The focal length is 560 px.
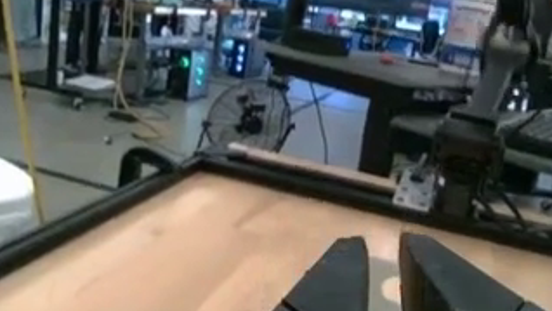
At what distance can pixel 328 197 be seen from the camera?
30.16 inches

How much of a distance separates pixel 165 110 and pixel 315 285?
13.663ft

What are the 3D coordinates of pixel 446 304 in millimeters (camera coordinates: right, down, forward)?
(23, 20, 75)

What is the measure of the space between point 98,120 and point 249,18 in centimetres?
166.9

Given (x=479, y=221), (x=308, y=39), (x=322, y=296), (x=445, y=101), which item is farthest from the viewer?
(x=308, y=39)

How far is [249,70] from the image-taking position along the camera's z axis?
4.874 metres

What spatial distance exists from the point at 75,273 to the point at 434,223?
439mm

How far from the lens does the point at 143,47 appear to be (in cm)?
415.2

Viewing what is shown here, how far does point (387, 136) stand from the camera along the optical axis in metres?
1.116

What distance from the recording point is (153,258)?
547 millimetres

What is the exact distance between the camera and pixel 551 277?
626mm

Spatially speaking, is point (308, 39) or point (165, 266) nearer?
point (165, 266)

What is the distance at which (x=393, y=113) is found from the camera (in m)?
1.119

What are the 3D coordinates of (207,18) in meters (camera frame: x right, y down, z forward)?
(-0.544, -1.110, 4.607)

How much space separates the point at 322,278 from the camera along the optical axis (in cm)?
8.4

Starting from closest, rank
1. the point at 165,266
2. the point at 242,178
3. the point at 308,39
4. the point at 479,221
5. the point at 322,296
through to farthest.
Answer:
the point at 322,296 < the point at 165,266 < the point at 479,221 < the point at 242,178 < the point at 308,39

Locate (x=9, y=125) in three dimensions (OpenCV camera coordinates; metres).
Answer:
(-1.559, -0.175, 3.453)

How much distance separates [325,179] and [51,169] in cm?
235.1

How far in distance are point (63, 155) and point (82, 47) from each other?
56.76 inches

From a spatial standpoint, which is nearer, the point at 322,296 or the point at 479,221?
the point at 322,296

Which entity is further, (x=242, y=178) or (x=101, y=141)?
(x=101, y=141)

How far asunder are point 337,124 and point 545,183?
8.058 ft

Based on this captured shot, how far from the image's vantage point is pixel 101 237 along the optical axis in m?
0.577
